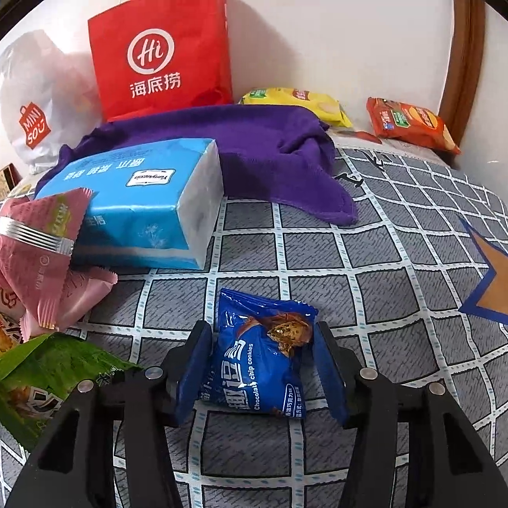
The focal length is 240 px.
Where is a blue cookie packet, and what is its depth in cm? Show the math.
Pixel: (262, 334)
Edge pixels: (214, 345), (300, 361)
Span in pixels = sqrt((300 - 214)^2 + (361 - 345)^2) = 87 px
True span ≈ 4.0 cm
Depth = focal length * true span / span in pixels = 240 * 4.0 / 87 = 11.0 cm
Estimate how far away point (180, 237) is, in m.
0.12
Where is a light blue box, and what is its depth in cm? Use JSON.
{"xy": [152, 212], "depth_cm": 10.8}
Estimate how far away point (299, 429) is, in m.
0.09
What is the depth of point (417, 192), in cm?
21.1
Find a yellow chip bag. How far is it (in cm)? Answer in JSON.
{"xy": [326, 106], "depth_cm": 32.4}
